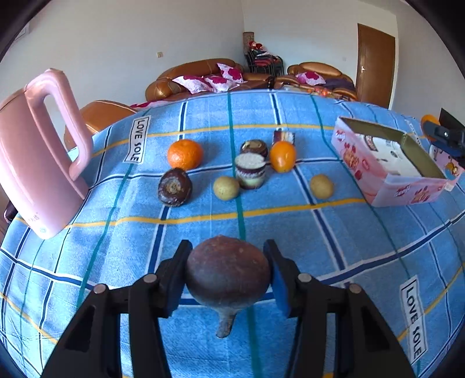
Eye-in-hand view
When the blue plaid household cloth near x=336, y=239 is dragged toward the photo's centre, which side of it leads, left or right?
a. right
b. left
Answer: b
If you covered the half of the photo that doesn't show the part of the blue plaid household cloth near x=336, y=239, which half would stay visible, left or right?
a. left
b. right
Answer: b
